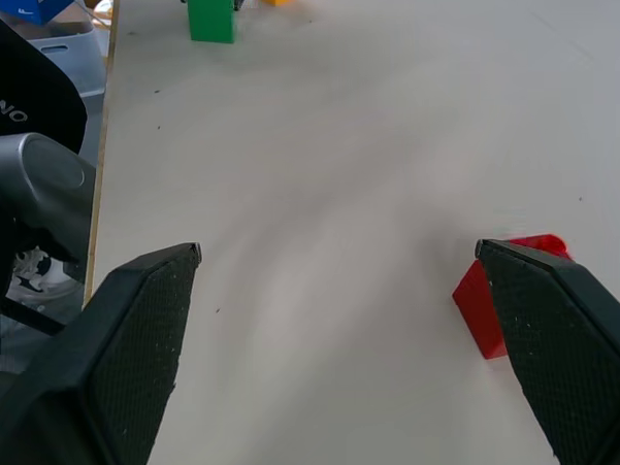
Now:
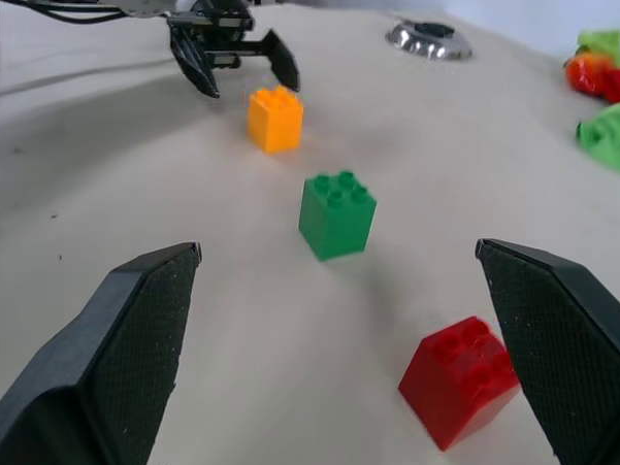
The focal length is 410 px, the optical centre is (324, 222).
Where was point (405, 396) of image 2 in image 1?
[457, 303]
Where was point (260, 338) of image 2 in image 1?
[324, 225]
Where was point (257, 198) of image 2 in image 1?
[343, 100]
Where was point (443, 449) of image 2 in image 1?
[487, 357]
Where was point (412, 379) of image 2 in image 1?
[467, 287]
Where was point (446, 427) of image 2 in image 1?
[493, 336]
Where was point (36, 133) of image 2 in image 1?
[148, 17]
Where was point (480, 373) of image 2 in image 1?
hidden
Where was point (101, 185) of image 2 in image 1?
[199, 69]
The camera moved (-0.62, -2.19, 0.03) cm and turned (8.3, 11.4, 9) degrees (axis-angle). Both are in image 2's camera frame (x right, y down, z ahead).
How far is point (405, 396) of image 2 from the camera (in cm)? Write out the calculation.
Same point in image 1: (457, 303)
Lens distortion: small
With the camera's turn undone = (457, 303) rotated by (-8.3, -11.4, -9) degrees = (390, 346)
Parallax in y = 346 - 396 = -50 px
Pixels from centre = 346 - 222 = 124 px
Depth = (focal length · move down - pixels from centre · move ahead) / parallax = (410 · (-2.19) - 124 · 0.03) / (-50) = (-897.9 - 3.72) / (-50) = -901.62 / (-50) = 18.0 cm
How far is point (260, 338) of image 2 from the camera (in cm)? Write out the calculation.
Same point in image 1: (324, 225)
Lens distortion: small
With the camera's turn undone = (324, 225) rotated by (-8.3, -11.4, -9) degrees = (246, 292)
Parallax in y = 292 - 338 = -46 px
Pixels from centre = 292 - 222 = 70 px
Depth = (focal length · move down - pixels from centre · move ahead) / parallax = (410 · (-2.19) - 70 · 0.03) / (-46) = (-897.9 - 2.1) / (-46) = -900 / (-46) = 19.6 cm
